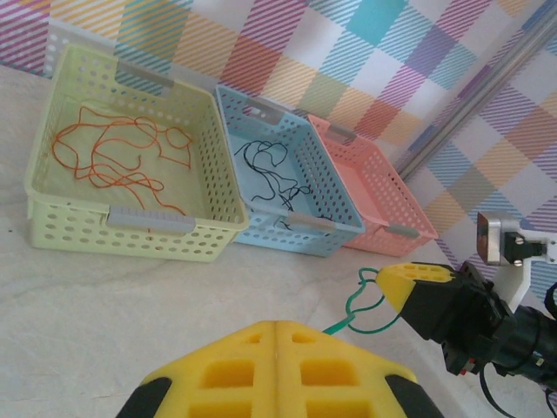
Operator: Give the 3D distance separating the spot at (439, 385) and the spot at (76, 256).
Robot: Taking depth into account, the spot at (439, 385) and the spot at (76, 256) are 496 mm apart.
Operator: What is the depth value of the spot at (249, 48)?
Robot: Measured from the camera, the spot at (249, 48) is 595 mm away.
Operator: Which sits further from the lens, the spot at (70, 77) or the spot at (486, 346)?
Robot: Out of the spot at (486, 346) and the spot at (70, 77), the one further from the camera is the spot at (70, 77).
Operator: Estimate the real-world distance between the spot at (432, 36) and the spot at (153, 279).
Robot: Straight-line distance, the spot at (432, 36) to the spot at (153, 279): 700 mm.
